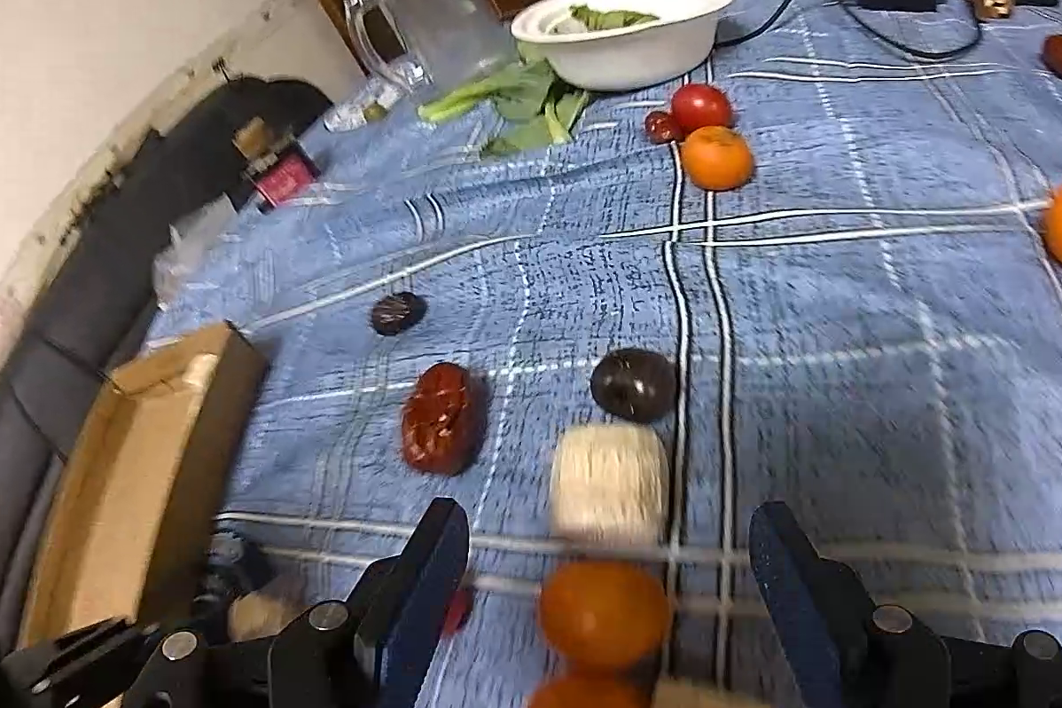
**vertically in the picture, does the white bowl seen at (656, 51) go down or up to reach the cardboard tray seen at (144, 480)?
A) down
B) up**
A)

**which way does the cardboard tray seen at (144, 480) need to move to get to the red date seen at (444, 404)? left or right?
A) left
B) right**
B)

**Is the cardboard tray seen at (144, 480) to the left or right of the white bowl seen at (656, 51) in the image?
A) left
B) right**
A)

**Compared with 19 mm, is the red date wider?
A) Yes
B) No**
A)

